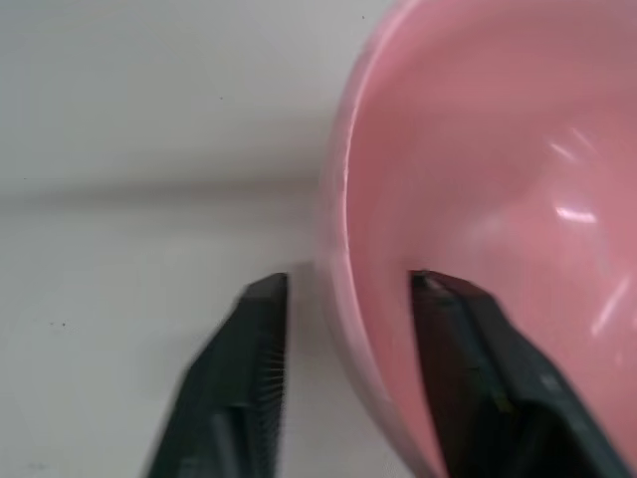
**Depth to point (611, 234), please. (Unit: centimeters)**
12.9 cm

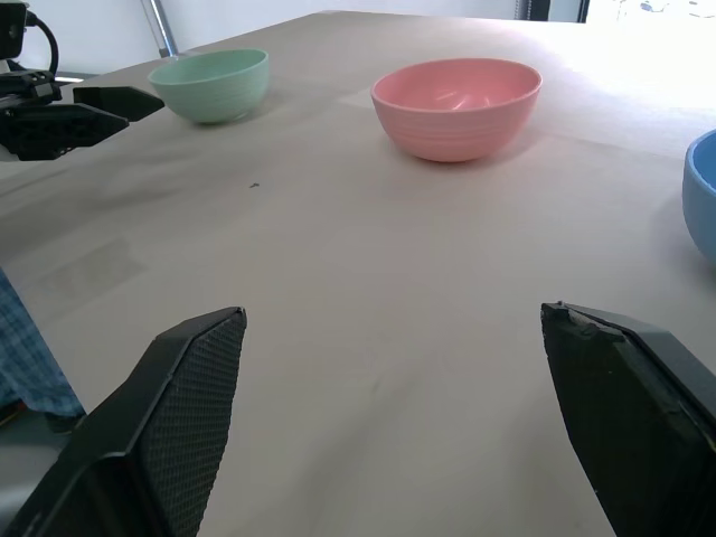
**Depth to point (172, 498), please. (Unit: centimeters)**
6.4 cm

